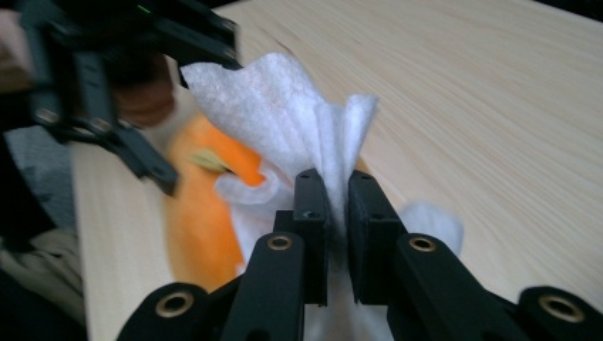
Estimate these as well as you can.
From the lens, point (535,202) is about 22.3 centimetres away.
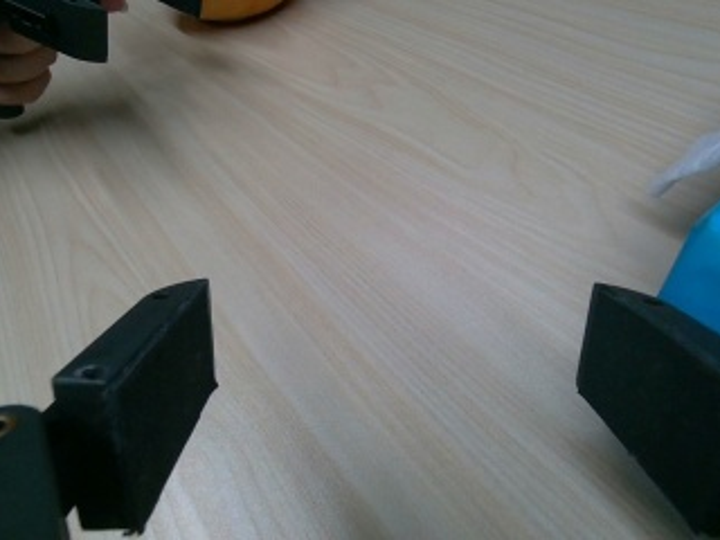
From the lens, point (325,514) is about 13.3 centimetres away.
